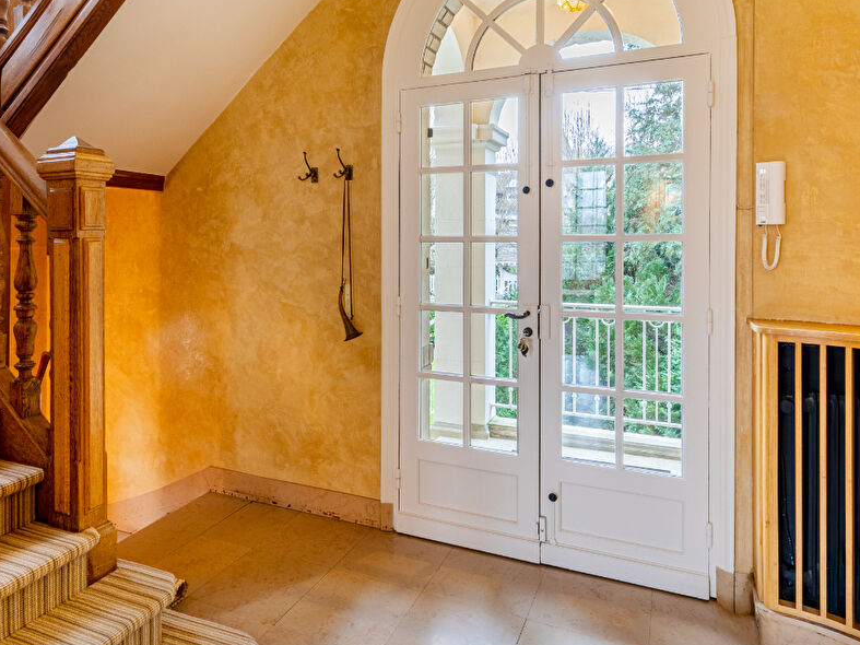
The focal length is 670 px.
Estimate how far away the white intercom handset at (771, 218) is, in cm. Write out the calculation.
Opposite edges: (769, 161), (769, 270)
True span ≈ 39.0 cm
Apparent span = 270 − 161 = 109 px
Depth = focal length × true span ÷ apparent span = 670 × 39.0 ÷ 109 = 239.7 cm
